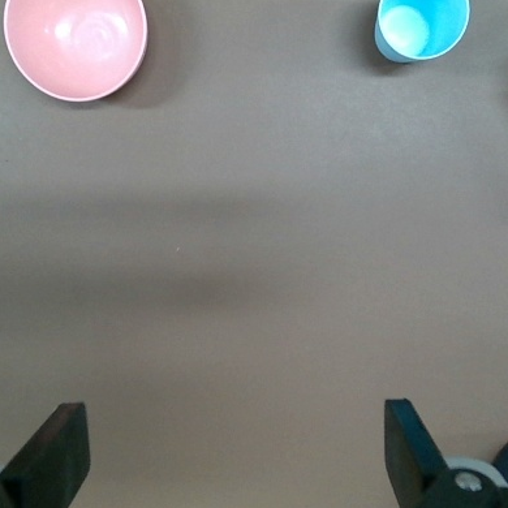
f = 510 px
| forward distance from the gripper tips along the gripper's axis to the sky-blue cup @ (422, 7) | 351mm |
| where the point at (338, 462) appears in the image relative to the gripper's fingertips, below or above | Below |
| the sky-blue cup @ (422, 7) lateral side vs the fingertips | Right |
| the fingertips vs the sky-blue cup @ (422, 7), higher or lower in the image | Lower |
